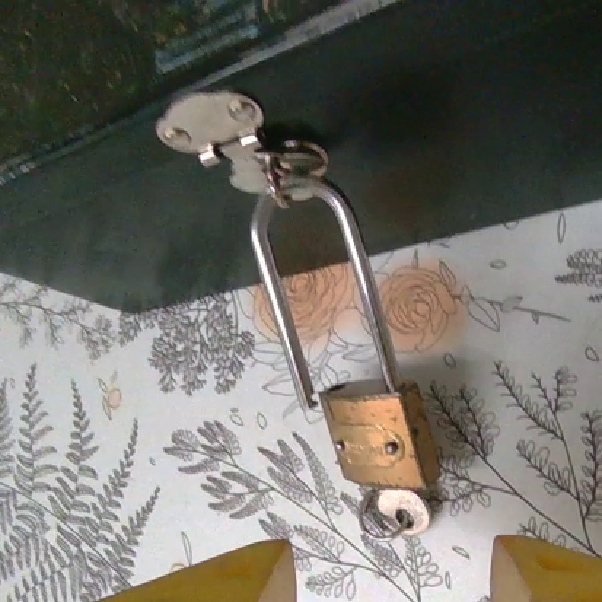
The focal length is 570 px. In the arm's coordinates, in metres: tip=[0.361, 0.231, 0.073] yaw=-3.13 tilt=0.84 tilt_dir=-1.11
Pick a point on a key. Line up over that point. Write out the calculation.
Key: pixel (400, 515)
Spot straight below the gripper: (492, 549)
Offset right in the picture ≈ -0.025 m
Offset up in the picture ≈ 0.008 m
Picture right, in the arm's axes = (cos(yaw), sin(yaw)) = (cos(-3.13), sin(-3.13)) = (-1.000, -0.012)
Picture up, in the arm's axes = (-sin(yaw), cos(yaw)) = (0.012, -1.000)
Move = offset right × picture right + offset up × picture up = -0.025 × (-1.000, -0.012) + 0.008 × (0.012, -1.000) = (0.025, -0.008) m
Goal = tip + move = (0.361, 0.231) + (0.025, -0.008) = (0.386, 0.223) m
Distance to move = √(0.025² + (-0.008)²) = 0.026 m
Lined up before moving (within 0.02 m)? 0.026 ≥ 0.02, so no
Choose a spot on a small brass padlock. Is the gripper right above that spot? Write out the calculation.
Small brass padlock: pixel (381, 433)
Spot straight below the gripper: (492, 549)
Offset right in the picture ≈ -0.019 m
Offset up in the picture ≈ 0.027 m
Picture right, in the arm's axes = (cos(yaw), sin(yaw)) = (cos(-3.13), sin(-3.13)) = (-1.000, -0.012)
Picture up, in the arm's axes = (-sin(yaw), cos(yaw)) = (0.012, -1.000)
Move = offset right × picture right + offset up × picture up = -0.019 × (-1.000, -0.012) + 0.027 × (0.012, -1.000) = (0.019, -0.027) m
Goal = tip + move = (0.361, 0.231) + (0.019, -0.027) = (0.380, 0.204) m
Distance to move = √(0.019² + (-0.027)²) = 0.033 m
Lined up (within 0.02 m)? 0.033 ≥ 0.02, so no
